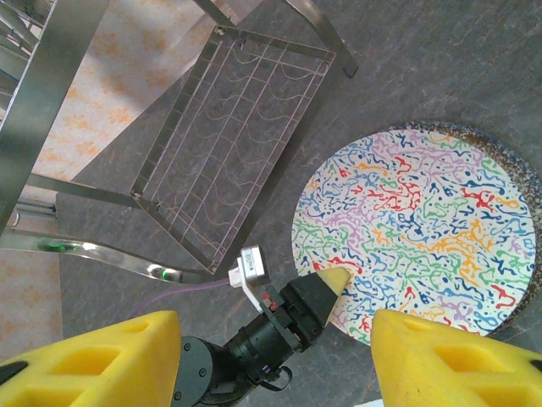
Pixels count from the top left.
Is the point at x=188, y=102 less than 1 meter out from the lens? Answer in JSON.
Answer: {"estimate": true}
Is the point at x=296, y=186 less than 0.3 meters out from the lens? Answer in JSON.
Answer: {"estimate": false}
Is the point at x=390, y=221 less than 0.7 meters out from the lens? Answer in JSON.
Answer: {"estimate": true}
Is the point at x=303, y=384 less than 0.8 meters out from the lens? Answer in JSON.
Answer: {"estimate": true}
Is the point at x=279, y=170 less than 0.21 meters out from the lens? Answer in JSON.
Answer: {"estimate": false}
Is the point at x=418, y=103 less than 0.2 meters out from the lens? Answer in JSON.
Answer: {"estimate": false}
